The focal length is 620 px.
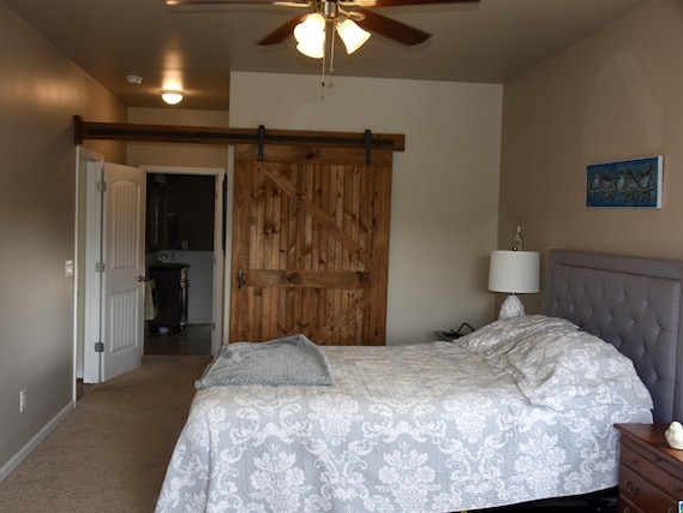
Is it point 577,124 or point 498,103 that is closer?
point 577,124

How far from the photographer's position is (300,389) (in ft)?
9.37

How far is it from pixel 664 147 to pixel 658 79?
0.35m

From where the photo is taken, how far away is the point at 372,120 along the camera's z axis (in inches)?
198

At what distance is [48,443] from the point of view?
13.4 feet

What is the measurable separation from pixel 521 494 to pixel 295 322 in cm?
253

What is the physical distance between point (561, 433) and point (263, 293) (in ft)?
8.90

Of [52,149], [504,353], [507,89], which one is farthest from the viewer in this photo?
[507,89]

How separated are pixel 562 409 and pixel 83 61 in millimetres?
4140

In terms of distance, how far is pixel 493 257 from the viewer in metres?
4.20

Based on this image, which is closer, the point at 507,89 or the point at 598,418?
the point at 598,418

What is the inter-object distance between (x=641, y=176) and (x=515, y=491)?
168 centimetres

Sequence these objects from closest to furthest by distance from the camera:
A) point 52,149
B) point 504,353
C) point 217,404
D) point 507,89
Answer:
point 217,404 < point 504,353 < point 52,149 < point 507,89

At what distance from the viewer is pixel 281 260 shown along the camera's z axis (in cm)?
493

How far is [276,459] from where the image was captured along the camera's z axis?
8.60 ft

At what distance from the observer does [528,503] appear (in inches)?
126

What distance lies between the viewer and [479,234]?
5153mm

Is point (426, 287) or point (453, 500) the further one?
point (426, 287)

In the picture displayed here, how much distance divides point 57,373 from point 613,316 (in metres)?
3.73

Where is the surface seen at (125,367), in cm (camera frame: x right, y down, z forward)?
(-210, 108, 598)

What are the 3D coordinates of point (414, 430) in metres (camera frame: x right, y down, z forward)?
(0.32, 0.76, 2.70)

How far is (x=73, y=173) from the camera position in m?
4.77

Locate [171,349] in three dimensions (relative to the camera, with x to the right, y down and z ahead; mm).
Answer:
(-1981, 1074, 7145)
